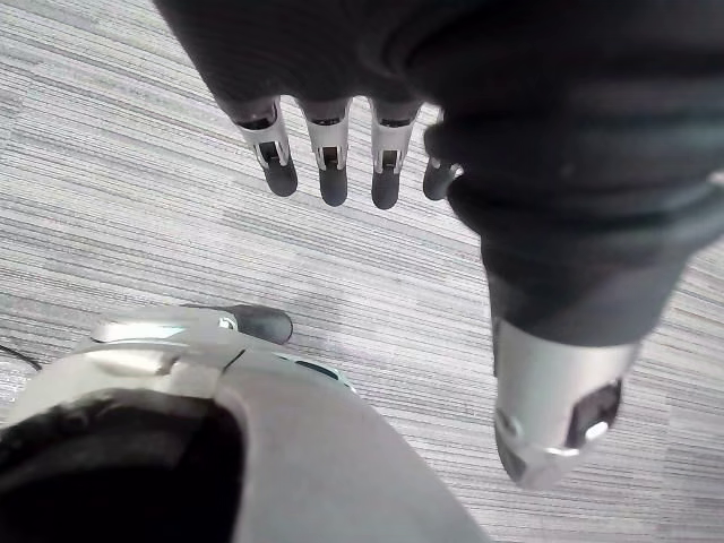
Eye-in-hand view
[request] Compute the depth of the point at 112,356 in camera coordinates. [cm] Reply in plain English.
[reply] Approximately 14.9 cm.
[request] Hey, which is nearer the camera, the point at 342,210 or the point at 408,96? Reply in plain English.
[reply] Closer: the point at 408,96
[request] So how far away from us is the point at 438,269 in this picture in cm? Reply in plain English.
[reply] Looks like 66.2 cm.
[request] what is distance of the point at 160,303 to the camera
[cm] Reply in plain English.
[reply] Estimated at 53.1 cm.
